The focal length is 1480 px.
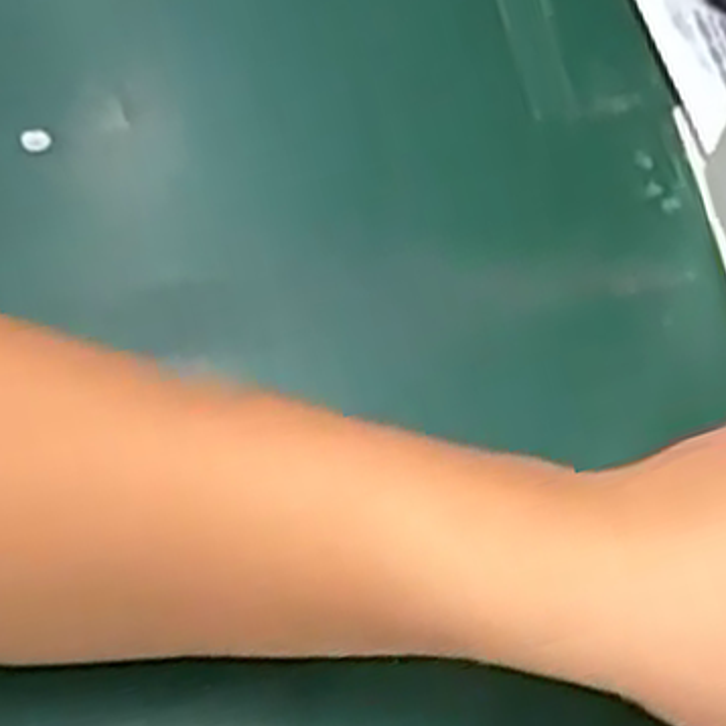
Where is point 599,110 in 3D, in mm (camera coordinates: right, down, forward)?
(81, -86, 521)

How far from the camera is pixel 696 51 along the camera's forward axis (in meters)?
0.526

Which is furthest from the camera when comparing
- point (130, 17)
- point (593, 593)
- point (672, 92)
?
point (130, 17)

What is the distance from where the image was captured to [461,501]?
1.136 feet

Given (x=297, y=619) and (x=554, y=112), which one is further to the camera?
(x=554, y=112)

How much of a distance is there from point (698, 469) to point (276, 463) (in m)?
0.102

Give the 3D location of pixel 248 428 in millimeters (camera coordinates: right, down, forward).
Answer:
(-27, 15, 341)

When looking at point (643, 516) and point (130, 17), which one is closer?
point (643, 516)

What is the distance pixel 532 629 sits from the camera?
33.9 cm

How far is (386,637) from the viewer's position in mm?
354

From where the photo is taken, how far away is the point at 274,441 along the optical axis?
340mm

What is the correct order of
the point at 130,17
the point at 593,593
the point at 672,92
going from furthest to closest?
the point at 130,17 → the point at 672,92 → the point at 593,593

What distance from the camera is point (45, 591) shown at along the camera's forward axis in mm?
349

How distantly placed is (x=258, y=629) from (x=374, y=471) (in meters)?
0.052

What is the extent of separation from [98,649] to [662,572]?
0.466ft

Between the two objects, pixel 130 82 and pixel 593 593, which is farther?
pixel 130 82

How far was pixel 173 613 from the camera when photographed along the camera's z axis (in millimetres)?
358

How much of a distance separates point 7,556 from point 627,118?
0.919 feet

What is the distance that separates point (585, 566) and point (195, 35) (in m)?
0.744

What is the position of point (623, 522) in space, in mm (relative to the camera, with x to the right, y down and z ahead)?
(61, 37, 346)

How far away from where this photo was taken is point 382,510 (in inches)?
13.33

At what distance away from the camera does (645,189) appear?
503mm

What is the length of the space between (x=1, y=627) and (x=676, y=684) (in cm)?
16.3
